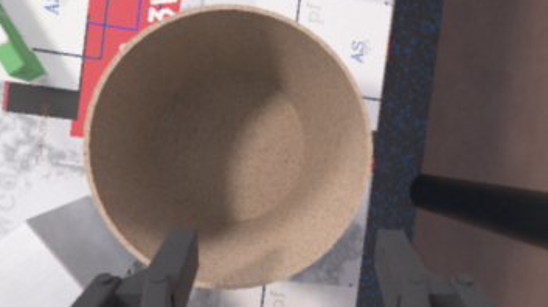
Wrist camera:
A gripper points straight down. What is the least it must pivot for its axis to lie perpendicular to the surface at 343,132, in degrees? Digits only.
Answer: 84
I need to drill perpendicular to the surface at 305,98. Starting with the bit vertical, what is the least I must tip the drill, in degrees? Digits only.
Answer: 80
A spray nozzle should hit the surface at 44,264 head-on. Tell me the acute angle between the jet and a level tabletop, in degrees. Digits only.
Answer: 90
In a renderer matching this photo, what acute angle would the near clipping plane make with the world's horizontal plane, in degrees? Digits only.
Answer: 6
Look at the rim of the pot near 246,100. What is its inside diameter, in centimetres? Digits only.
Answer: 10.7
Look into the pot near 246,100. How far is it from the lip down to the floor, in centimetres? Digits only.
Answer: 9.1
